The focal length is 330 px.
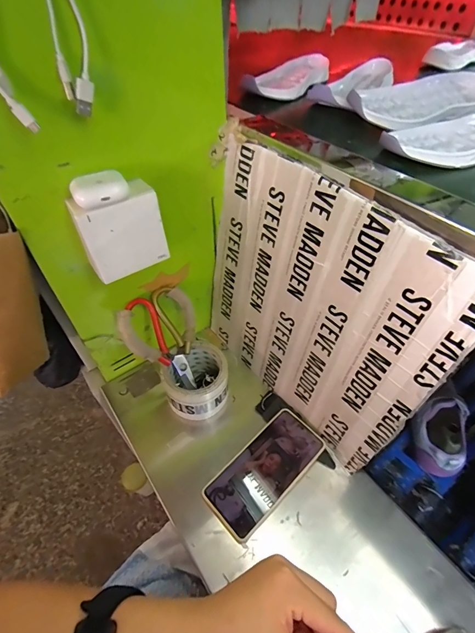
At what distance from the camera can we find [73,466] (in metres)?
1.202

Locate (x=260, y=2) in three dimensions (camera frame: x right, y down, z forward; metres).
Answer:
(0.026, -0.349, 0.371)

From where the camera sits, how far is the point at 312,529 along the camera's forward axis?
1.363 ft

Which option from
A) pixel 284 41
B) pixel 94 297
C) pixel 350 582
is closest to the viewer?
pixel 350 582

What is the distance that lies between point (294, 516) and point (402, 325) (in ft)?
0.928

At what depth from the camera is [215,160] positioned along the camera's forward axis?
42.7 cm

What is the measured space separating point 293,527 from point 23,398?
4.524 feet

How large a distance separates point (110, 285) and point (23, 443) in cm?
109.0

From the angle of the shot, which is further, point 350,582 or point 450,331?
point 350,582

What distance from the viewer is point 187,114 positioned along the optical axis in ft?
1.227

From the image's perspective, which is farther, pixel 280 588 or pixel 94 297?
pixel 94 297

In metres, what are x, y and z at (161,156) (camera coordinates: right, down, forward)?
(-0.088, -0.185, 0.386)

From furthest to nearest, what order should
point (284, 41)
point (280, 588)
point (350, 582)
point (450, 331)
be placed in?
point (284, 41), point (350, 582), point (450, 331), point (280, 588)

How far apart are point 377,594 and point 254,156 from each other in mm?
521

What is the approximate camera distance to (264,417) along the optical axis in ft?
1.685

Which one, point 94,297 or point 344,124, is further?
point 94,297

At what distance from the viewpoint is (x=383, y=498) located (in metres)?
0.437

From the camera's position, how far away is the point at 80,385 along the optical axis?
145.2 centimetres

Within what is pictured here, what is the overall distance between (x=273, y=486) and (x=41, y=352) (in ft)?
1.153

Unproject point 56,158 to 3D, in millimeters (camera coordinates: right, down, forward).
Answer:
(-173, -151, 319)

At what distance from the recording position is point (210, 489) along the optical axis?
43.7 centimetres

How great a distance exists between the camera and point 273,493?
1.416ft

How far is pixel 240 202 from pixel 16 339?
32.5 cm
